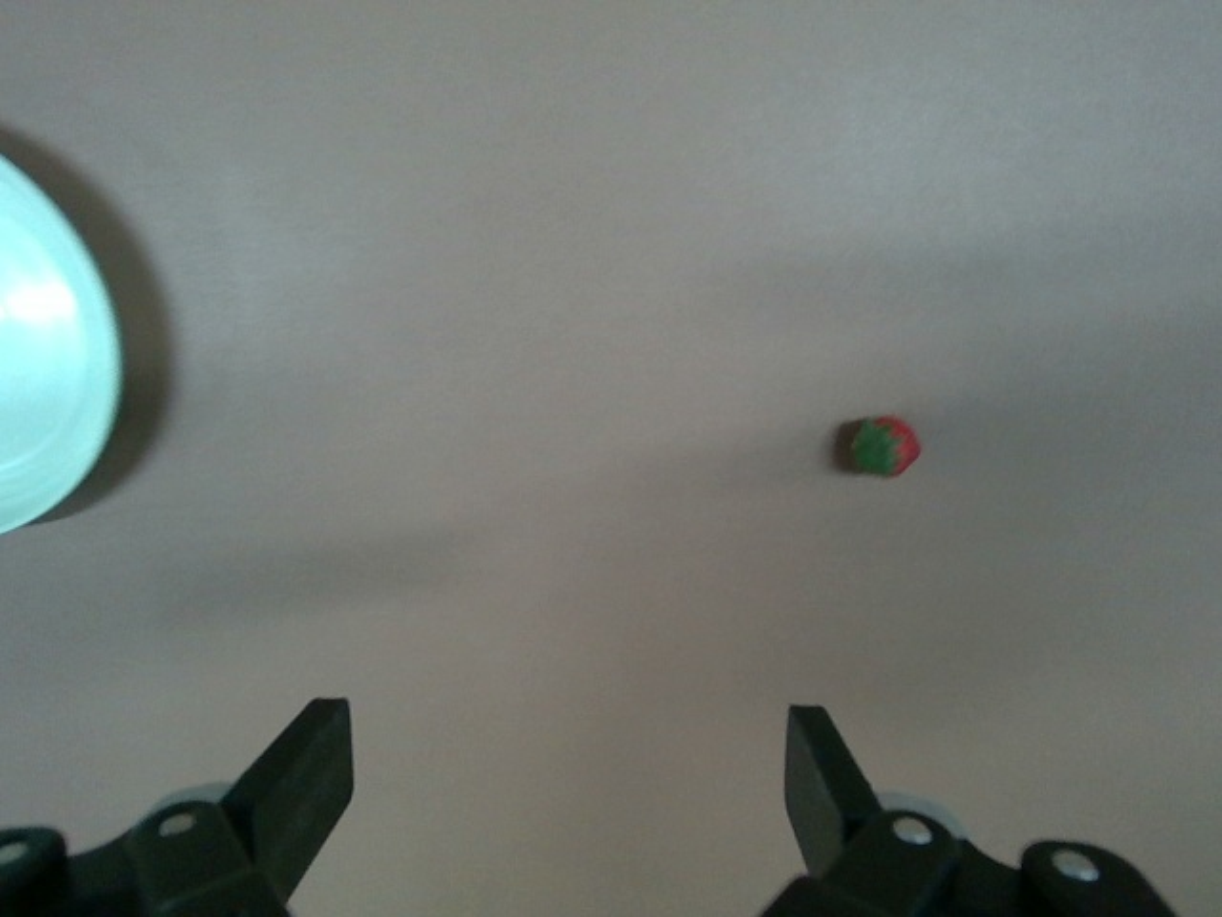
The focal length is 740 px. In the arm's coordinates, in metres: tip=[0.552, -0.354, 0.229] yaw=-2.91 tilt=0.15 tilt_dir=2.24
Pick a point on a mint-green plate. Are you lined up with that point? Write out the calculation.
Mint-green plate: at (62, 363)
Going straight down, the gripper lands at: (568, 487)
Error right in the picture ≈ -0.240 m
Error up in the picture ≈ 0.071 m
Picture right, in the arm's axes = (cos(yaw), sin(yaw)) = (cos(-2.91), sin(-2.91)) = (-0.973, -0.230)
Picture up, in the arm's axes = (-sin(yaw), cos(yaw)) = (0.230, -0.973)
Move = error right · picture right + error up · picture up = -0.240 · (-0.973, -0.230) + 0.071 · (0.230, -0.973) = (0.250, -0.014) m
Goal = tip + move = (0.552, -0.354) + (0.250, -0.014) = (0.802, -0.368) m
Distance to move = √(0.250² + (-0.014)²) = 0.250 m
Lined up (within 0.02 m)? 0.250 ≥ 0.02, so no
